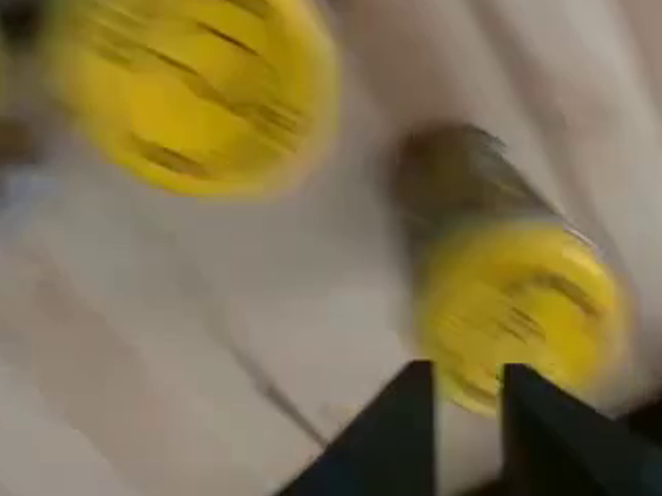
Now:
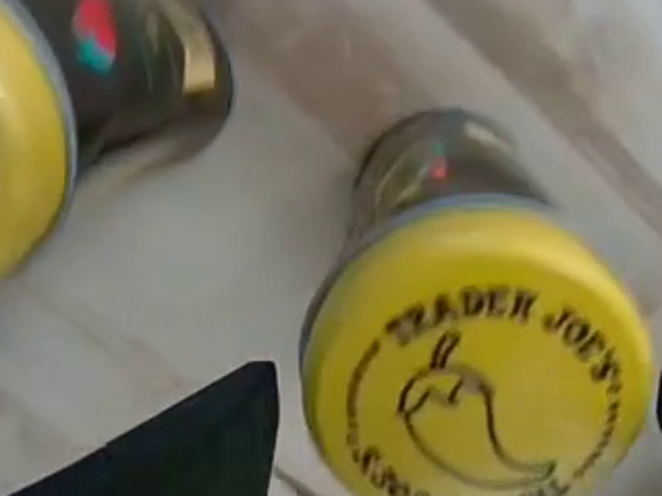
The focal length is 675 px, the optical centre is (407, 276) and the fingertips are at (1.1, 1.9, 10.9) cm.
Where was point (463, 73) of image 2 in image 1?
[496, 104]
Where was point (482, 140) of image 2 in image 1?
[510, 163]
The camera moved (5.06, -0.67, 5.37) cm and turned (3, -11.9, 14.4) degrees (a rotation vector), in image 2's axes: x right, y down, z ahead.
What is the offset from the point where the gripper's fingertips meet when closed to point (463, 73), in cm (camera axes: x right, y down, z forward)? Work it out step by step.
In image 1: (496, 104)
Lens distortion: small
Corrected for the turn = (496, 104) rotated by (-3, 11.9, -14.4) degrees = (597, 99)
Disparity in x = 597 - 463 = 134 px
Pixels from centre = 597 - 407 = 190 px
Depth = (focal length * move right - pixels from centre * move ahead) / disparity = (675 * 5.06 - 190 * 5.37) / 134 = (3415.5 - 1020.3) / 134 = 2395.2 / 134 = 17.9 cm
Right of the camera = (x - centre x) * depth / focal length = (463 - 407) * 17.9 / 675 = 1.5 cm
Down from the camera = (y - centre y) * depth / focal length = (73 - 276) * 17.9 / 675 = -5.4 cm
Offset = (right, down, depth) - fingertips = (1.5, -5.4, 17.9) - (1.1, 1.9, 10.9) = (0.4, -7.3, 7.0) cm
Between the fingers? no
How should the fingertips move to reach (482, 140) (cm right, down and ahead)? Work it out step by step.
In image 1: (510, 163)
Lens distortion: small
Corrected for the turn = (510, 163) rotated by (-3, 11.9, -14.4) degrees = (628, 153)
Disparity in x = 628 - 482 = 146 px
Pixels from centre = 628 - 407 = 221 px
Depth = (focal length * move right - pixels from centre * move ahead) / disparity = (675 * 5.06 - 221 * 5.37) / 146 = (3415.5 - 1186.77) / 146 = 2228.73 / 146 = 15.3 cm
Right of the camera = (x - centre x) * depth / focal length = (482 - 407) * 15.3 / 675 = 1.7 cm
Down from the camera = (y - centre y) * depth / focal length = (140 - 276) * 15.3 / 675 = -3.1 cm
Offset = (right, down, depth) - fingertips = (1.7, -3.1, 15.3) - (1.1, 1.9, 10.9) = (0.6, -5.0, 4.4) cm
Between the fingers? no
